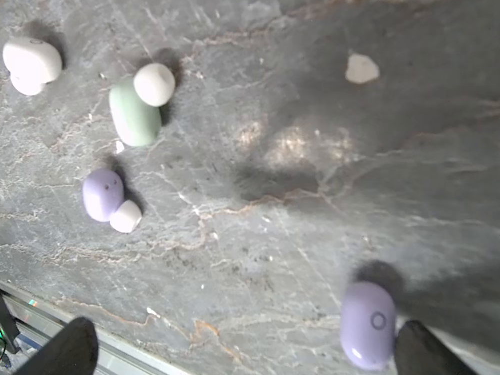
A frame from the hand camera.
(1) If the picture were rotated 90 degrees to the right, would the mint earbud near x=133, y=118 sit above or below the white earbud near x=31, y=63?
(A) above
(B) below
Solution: B
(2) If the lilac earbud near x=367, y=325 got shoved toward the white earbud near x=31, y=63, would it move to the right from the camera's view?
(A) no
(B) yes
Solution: A
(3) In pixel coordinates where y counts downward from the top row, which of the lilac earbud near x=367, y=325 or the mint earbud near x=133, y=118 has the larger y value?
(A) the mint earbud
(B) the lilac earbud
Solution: B
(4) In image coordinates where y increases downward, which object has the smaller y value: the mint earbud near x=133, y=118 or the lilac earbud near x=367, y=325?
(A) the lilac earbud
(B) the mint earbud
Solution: B
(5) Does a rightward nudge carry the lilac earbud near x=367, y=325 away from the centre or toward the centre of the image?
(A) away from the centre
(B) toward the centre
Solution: A
